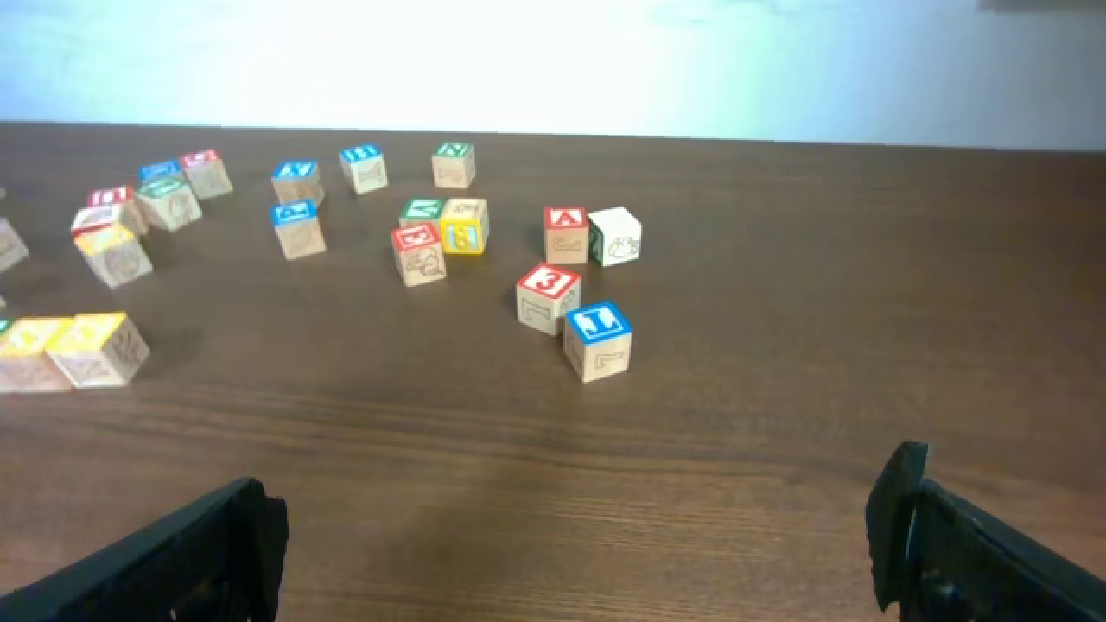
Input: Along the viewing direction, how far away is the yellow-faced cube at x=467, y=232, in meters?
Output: Close to 0.42 m.
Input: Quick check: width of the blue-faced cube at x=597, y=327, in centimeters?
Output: Around 4 cm across.
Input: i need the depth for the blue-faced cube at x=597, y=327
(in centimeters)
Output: It's 32 cm away.
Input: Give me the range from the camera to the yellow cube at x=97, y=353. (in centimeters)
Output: 31 cm.
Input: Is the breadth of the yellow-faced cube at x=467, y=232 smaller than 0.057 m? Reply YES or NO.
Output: YES.
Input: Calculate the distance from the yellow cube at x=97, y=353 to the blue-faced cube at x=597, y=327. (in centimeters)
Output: That's roughly 28 cm.
